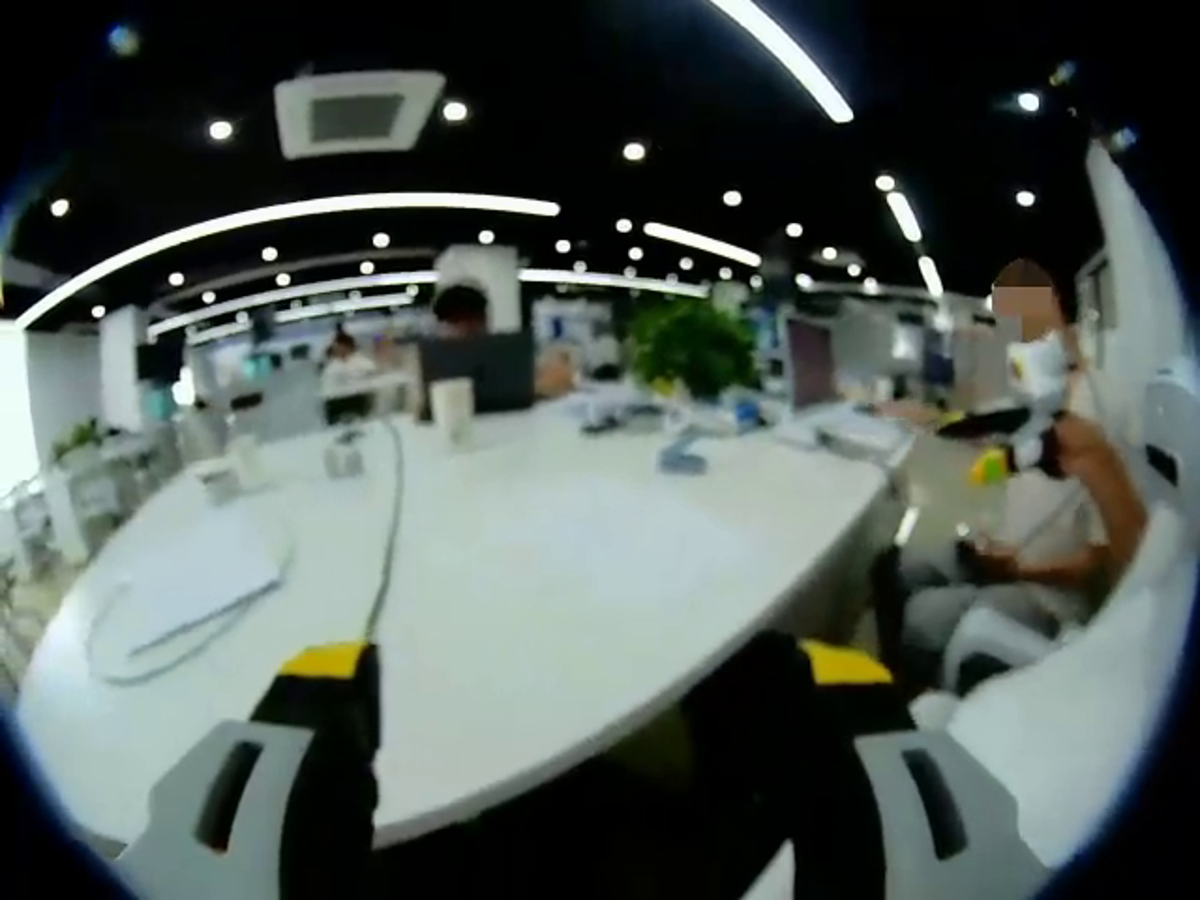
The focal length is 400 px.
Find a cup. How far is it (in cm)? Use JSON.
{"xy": [450, 407], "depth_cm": 69.2}
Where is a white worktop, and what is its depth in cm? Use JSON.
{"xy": [544, 582], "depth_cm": 33.4}
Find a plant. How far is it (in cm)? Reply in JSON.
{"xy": [694, 345], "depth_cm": 80.0}
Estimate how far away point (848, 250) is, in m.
4.235
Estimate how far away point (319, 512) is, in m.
0.464
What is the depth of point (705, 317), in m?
0.806
